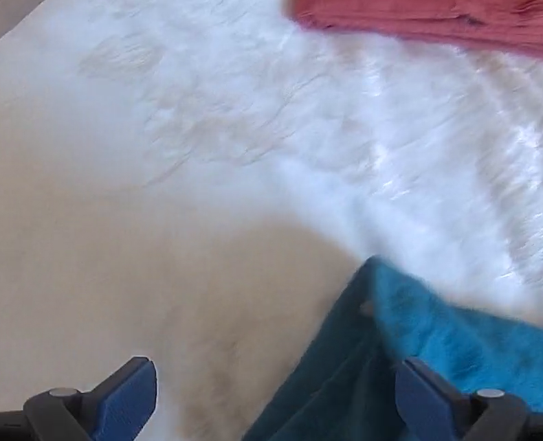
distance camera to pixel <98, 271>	302 millimetres
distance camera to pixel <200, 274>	317 millimetres
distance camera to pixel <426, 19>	418 millimetres
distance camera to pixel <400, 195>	360 millimetres
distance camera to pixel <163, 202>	334 millimetres
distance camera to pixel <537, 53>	417 millimetres
